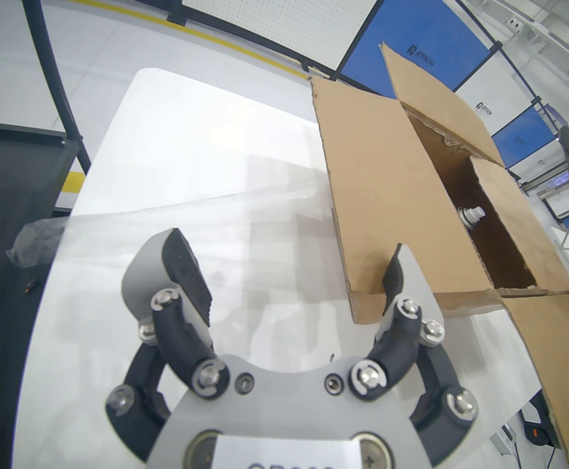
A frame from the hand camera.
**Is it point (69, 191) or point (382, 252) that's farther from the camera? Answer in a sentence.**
Comparing point (382, 252) and point (69, 191), the more distant object is point (69, 191).

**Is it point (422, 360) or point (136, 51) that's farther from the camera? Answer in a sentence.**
Comparing point (136, 51) and point (422, 360), the more distant object is point (136, 51).

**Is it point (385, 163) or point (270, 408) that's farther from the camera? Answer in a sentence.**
Comparing point (270, 408) and point (385, 163), the more distant object is point (385, 163).

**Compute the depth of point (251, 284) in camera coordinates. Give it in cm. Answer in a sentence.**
The range from the camera to point (251, 284) is 24 centimetres.

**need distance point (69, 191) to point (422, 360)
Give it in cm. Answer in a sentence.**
The 3D distance between point (69, 191) and point (422, 360) comes to 114 centimetres.

